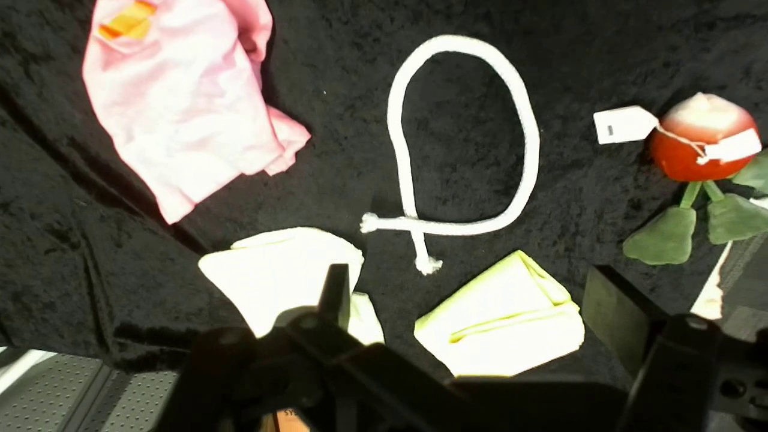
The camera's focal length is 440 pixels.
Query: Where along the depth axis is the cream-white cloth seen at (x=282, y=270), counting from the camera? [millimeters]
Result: 536
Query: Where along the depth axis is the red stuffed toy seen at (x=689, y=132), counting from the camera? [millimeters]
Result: 373
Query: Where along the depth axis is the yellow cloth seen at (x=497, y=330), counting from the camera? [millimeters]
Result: 531
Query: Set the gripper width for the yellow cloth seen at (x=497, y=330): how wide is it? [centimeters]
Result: 17.7
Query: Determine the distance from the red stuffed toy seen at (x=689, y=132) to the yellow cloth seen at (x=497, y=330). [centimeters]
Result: 28.9
